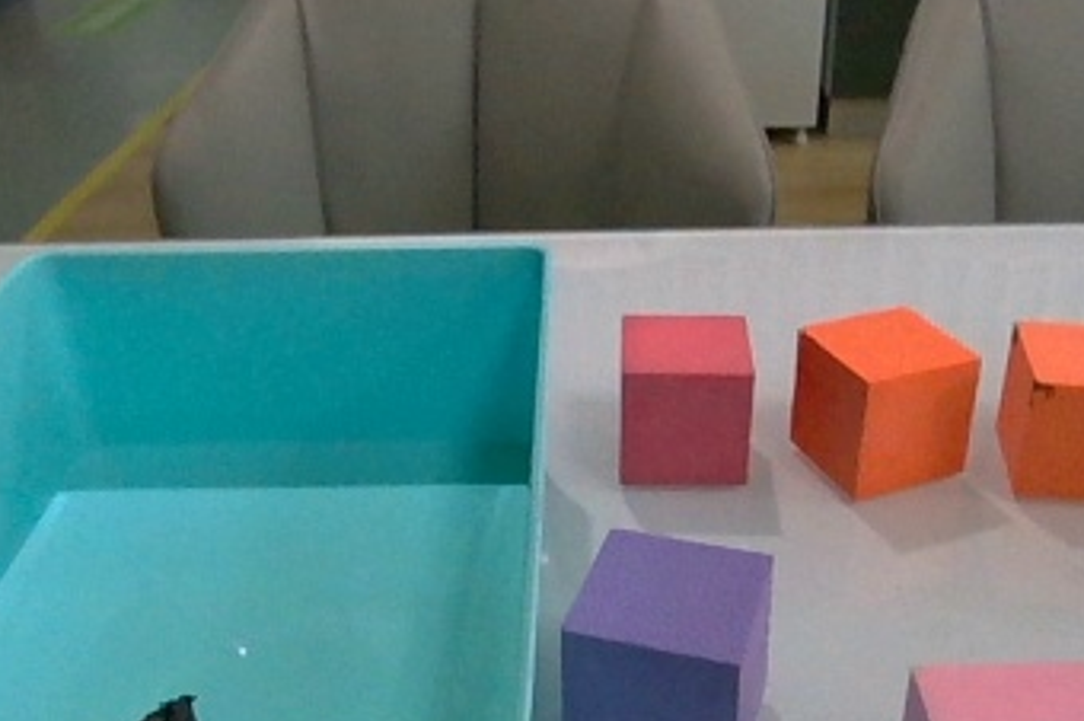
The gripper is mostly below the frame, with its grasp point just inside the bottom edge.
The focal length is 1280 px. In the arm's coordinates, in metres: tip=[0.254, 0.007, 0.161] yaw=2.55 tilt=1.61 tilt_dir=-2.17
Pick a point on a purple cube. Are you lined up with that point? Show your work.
Purple cube: at (671, 623)
Where the gripper would land if lowered vertically: below the picture
Error right in the picture: about 0.030 m
Error up in the picture: about 0.244 m
Picture right, in the arm's axes = (cos(yaw), sin(yaw)) = (cos(2.55), sin(2.55)) = (-0.830, 0.558)
Picture up, in the arm's axes = (-sin(yaw), cos(yaw)) = (-0.558, -0.830)
Move = error right * picture right + error up * picture up = 0.030 * (-0.830, 0.558) + 0.244 * (-0.558, -0.830) = (-0.161, -0.186) m
New position = tip + move = (0.254, 0.007) + (-0.161, -0.186) = (0.093, -0.179) m
Distance to move = sqrt((-0.161)^2 + (-0.186)^2) = 0.246 m
Lined up (within 0.02 m)? 0.246 >= 0.02, so no
